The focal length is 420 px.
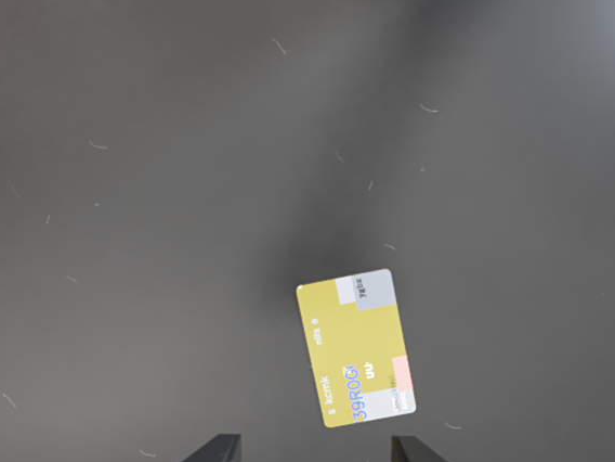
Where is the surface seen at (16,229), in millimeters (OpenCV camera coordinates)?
(-163, -1, 239)

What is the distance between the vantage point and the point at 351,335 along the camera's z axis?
23.7cm

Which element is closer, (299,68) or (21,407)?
(299,68)

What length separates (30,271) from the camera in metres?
0.242

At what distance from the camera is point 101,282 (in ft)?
0.789

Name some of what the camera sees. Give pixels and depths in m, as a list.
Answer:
- card (356, 348): 0.238 m

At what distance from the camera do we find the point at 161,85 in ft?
0.745

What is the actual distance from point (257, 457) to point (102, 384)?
10.0cm

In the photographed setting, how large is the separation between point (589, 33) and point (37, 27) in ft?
0.956

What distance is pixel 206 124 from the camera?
229 mm

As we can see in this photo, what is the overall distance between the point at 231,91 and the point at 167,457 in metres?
0.215

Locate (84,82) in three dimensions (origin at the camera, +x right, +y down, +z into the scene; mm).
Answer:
(-120, -80, 229)

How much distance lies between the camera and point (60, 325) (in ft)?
0.802

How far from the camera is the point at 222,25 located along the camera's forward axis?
0.223 metres

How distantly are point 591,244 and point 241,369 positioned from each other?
0.684ft

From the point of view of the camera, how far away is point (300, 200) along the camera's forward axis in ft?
0.758
